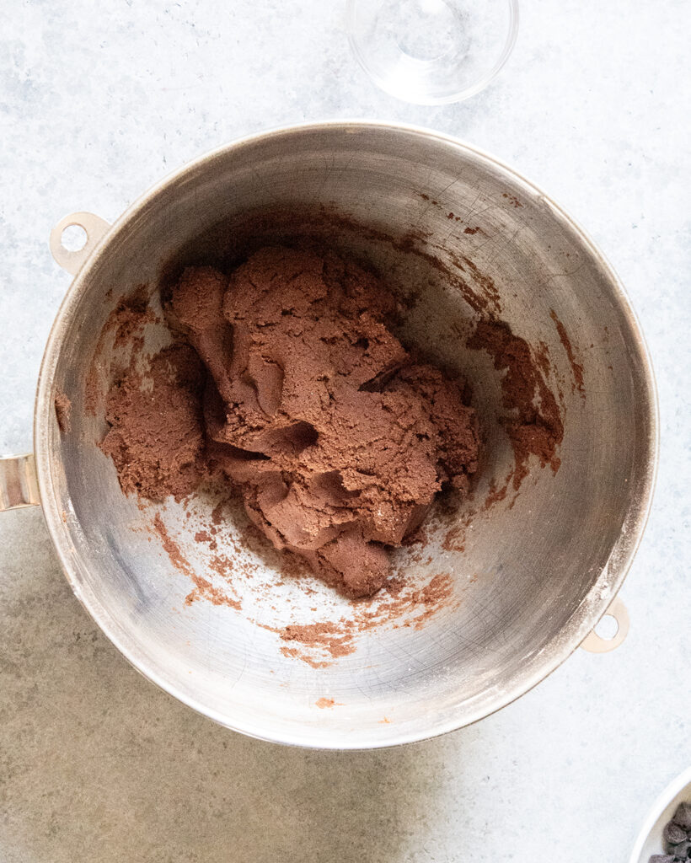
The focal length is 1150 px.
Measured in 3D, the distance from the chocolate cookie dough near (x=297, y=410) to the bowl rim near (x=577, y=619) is 130 mm.
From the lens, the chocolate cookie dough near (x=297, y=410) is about 439 mm away.
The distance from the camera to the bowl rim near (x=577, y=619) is 412 mm.
